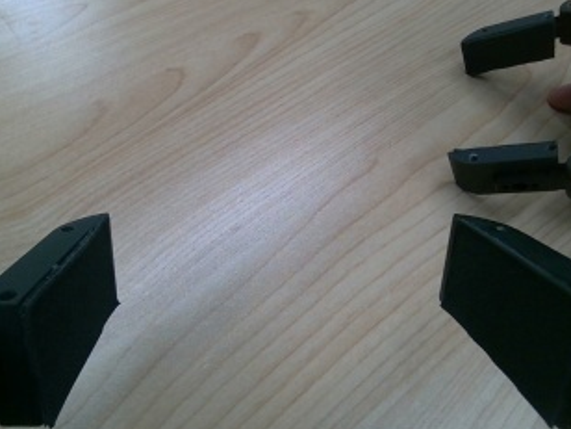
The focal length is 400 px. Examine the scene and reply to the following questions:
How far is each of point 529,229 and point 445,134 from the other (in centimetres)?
6.0

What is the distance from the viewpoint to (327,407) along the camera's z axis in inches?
5.75

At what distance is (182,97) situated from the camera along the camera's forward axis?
188 millimetres

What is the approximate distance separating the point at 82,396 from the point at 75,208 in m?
0.070

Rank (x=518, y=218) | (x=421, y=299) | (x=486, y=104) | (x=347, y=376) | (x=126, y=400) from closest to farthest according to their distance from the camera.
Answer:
(x=126, y=400) → (x=347, y=376) → (x=421, y=299) → (x=518, y=218) → (x=486, y=104)

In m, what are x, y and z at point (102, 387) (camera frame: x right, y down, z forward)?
(-0.062, 0.059, 0.131)

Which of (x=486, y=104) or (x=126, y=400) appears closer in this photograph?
(x=126, y=400)

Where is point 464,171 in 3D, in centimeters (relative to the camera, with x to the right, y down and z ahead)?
(7.9, -1.9, 18.7)

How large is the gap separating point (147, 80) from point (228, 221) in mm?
82

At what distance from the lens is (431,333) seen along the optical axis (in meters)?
0.168

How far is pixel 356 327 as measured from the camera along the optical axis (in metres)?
0.161

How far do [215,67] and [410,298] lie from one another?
14.1 cm

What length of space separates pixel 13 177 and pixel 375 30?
20.5 cm

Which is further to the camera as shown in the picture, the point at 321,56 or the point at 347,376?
the point at 321,56

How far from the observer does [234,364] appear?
5.68 inches

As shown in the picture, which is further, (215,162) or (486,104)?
(486,104)

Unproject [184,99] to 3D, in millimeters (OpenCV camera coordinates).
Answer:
(-48, -55, 187)

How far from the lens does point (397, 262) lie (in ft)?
0.585

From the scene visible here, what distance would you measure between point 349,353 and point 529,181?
0.105 m

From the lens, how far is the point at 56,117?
16.7 centimetres

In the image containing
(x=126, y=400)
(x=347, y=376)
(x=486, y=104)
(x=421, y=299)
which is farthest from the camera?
(x=486, y=104)

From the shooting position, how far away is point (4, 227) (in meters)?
0.144

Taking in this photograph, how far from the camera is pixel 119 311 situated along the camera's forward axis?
14.2 centimetres
